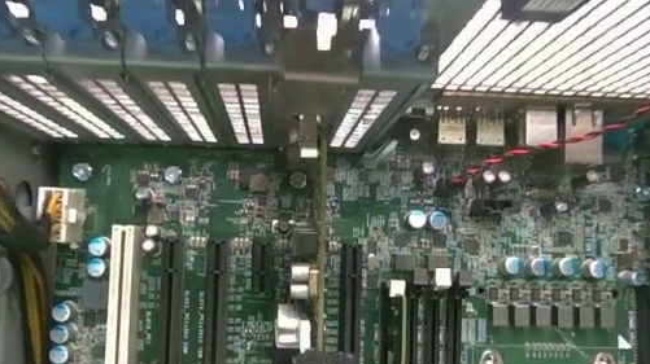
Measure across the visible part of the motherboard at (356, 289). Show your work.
True size ≈ 27.5 cm
Edge pixels: (55, 286), (635, 292)
Size in the image = √((635 - 55)² + (292 - 286)²) = 580 px
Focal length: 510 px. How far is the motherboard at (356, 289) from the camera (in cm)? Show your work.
Depth = focal length · true size / size in the image = 510 · 27.5 / 580 = 24.2 cm
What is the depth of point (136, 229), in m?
0.227
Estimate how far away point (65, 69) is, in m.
0.137
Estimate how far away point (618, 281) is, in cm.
24.6
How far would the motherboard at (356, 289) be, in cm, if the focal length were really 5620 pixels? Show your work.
Depth = focal length · true size / size in the image = 5620 · 27.5 / 580 = 266.5 cm
